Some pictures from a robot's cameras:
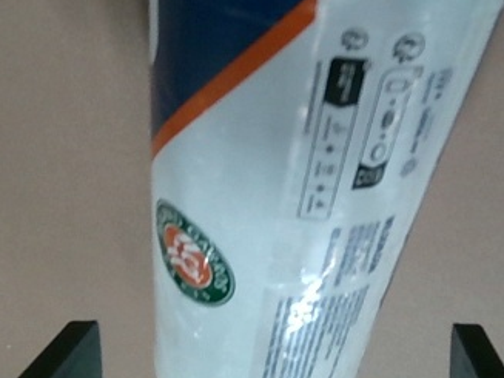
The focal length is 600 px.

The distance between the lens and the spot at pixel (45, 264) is 26.5 centimeters.
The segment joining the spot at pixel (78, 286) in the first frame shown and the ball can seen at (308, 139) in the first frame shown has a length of 19.4 centimeters.
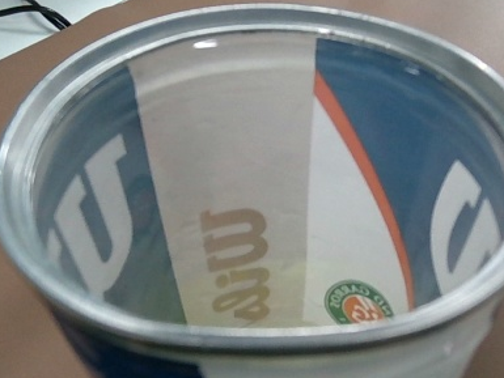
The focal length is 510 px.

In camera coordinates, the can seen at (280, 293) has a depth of 17.7 centimeters.
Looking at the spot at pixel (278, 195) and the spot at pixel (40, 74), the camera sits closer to the spot at pixel (278, 195).
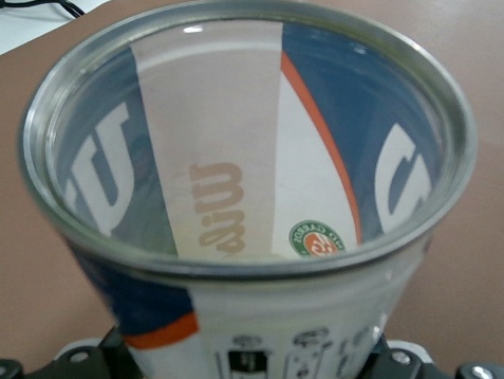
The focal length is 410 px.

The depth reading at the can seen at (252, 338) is 8.1 centimeters.
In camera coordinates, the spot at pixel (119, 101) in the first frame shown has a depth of 19.9 centimeters.
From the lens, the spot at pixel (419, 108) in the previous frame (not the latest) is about 12.4 centimeters away.
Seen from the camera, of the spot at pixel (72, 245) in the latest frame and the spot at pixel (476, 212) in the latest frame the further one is the spot at pixel (476, 212) in the latest frame.
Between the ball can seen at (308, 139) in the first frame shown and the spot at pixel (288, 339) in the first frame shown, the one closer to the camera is the ball can seen at (308, 139) in the first frame shown.
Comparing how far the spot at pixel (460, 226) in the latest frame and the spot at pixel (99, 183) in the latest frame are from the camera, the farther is the spot at pixel (460, 226) in the latest frame.
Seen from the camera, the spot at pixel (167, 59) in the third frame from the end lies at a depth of 11.5 centimeters.
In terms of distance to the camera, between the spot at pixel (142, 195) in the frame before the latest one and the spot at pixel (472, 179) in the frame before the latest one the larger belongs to the spot at pixel (142, 195) in the frame before the latest one.
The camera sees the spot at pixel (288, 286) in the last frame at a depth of 7.1 centimeters.
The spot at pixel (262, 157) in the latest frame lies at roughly 16.1 centimeters from the camera.
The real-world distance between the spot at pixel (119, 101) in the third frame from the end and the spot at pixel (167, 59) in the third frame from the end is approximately 8.8 centimeters.
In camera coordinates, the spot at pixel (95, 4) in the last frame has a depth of 57.2 centimeters.
